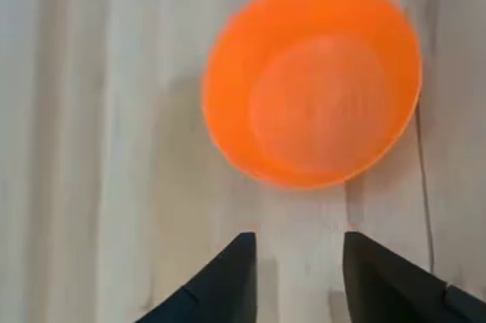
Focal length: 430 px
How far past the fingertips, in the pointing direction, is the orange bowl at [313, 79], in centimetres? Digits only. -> 18
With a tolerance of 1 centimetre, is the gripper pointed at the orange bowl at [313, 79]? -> no
